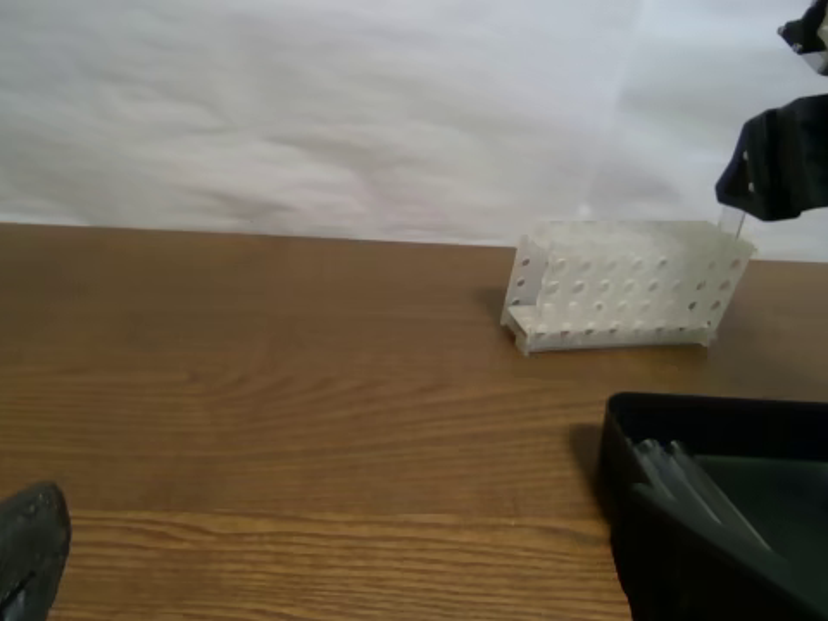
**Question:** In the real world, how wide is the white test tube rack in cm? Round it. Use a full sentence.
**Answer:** The estimated width of the white test tube rack is 10 cm.

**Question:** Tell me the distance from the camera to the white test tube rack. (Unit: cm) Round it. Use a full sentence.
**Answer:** The range from the camera to the white test tube rack is 44 cm.

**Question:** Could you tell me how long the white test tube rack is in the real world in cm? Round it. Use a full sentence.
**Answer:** Along its longest axis, the white test tube rack measures 18 cm.

